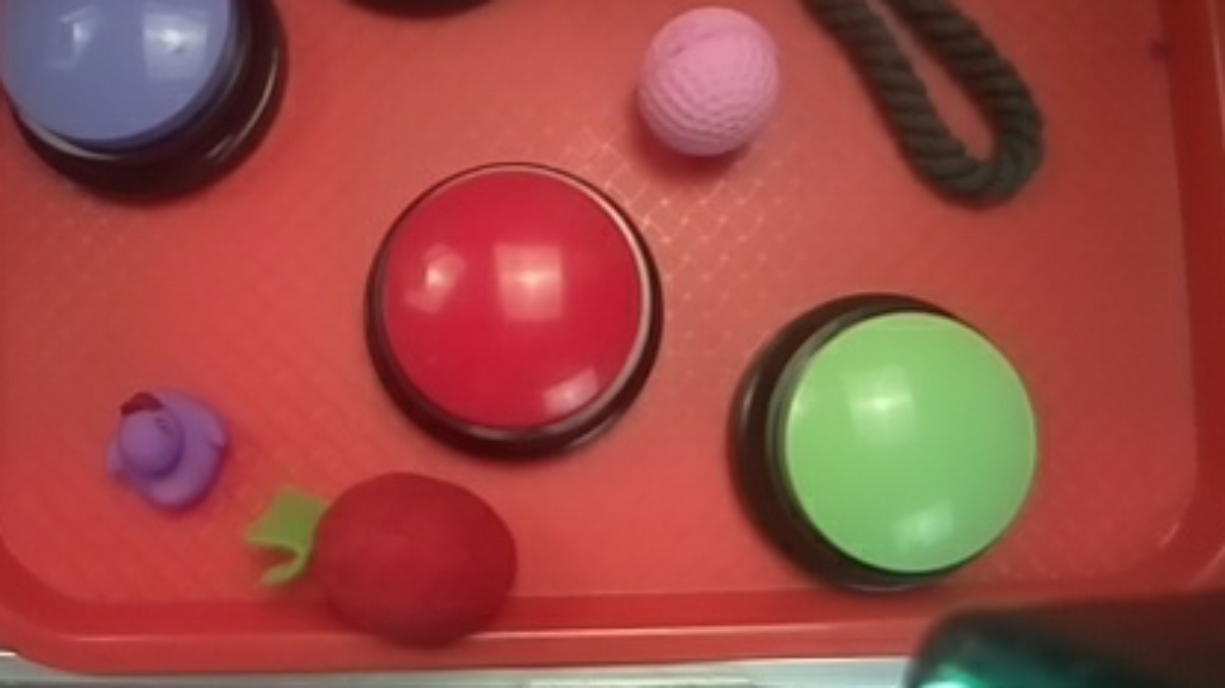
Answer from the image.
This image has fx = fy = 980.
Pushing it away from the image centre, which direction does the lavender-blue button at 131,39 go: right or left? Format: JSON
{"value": "left"}
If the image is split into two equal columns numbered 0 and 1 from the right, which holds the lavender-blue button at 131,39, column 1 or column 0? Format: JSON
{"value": "column 1"}
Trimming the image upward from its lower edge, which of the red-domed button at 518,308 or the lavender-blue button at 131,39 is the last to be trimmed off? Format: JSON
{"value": "the lavender-blue button"}
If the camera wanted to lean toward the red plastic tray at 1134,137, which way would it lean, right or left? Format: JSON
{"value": "right"}
